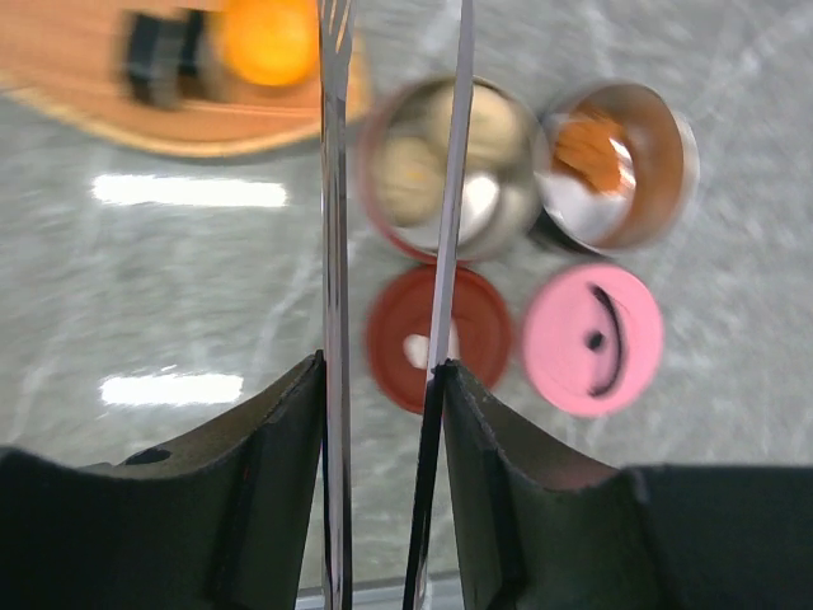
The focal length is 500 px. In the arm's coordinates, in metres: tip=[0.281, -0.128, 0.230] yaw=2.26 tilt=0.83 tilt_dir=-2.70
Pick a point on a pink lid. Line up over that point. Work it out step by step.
Pink lid: pixel (593, 324)
Spot straight below the gripper: (322, 306)
Offset right in the picture ~ 0.212 m
Offset up in the picture ~ -0.016 m
Picture right, in the arm's axes = (cos(yaw), sin(yaw)) = (cos(2.26), sin(2.26)) = (-0.636, 0.772)
Picture up, in the arm's axes = (-sin(yaw), cos(yaw)) = (-0.772, -0.636)
Move = offset right * picture right + offset up * picture up = 0.212 * (-0.636, 0.772) + (-0.016) * (-0.772, -0.636) = (-0.122, 0.174) m
Goal = tip + move = (0.281, -0.128) + (-0.122, 0.174) = (0.159, 0.046) m
Distance to move = sqrt((-0.122)**2 + 0.174**2) = 0.213 m
Lined up already (within 0.02 m)? 0.213 >= 0.02, so no
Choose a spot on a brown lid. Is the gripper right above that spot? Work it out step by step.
Brown lid: pixel (402, 308)
Spot straight below the gripper: (322, 306)
Offset right in the picture ~ 0.056 m
Offset up in the picture ~ -0.001 m
Picture right, in the arm's axes = (cos(yaw), sin(yaw)) = (cos(2.26), sin(2.26)) = (-0.636, 0.772)
Picture up, in the arm's axes = (-sin(yaw), cos(yaw)) = (-0.772, -0.636)
Move = offset right * picture right + offset up * picture up = 0.056 * (-0.636, 0.772) + (-0.001) * (-0.772, -0.636) = (-0.035, 0.044) m
Goal = tip + move = (0.281, -0.128) + (-0.035, 0.044) = (0.246, -0.084) m
Distance to move = sqrt((-0.035)**2 + 0.044**2) = 0.056 m
Lined up (within 0.02 m)? 0.056 >= 0.02, so no
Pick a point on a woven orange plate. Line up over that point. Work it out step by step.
Woven orange plate: pixel (60, 47)
Spot straight below the gripper: (322, 306)
Offset right in the picture ~ -0.155 m
Offset up in the picture ~ 0.158 m
Picture right, in the arm's axes = (cos(yaw), sin(yaw)) = (cos(2.26), sin(2.26)) = (-0.636, 0.772)
Picture up, in the arm's axes = (-sin(yaw), cos(yaw)) = (-0.772, -0.636)
Move = offset right * picture right + offset up * picture up = -0.155 * (-0.636, 0.772) + 0.158 * (-0.772, -0.636) = (-0.023, -0.220) m
Goal = tip + move = (0.281, -0.128) + (-0.023, -0.220) = (0.258, -0.348) m
Distance to move = sqrt((-0.023)**2 + (-0.220)**2) = 0.221 m
Lined up already (within 0.02 m)? 0.221 >= 0.02, so no
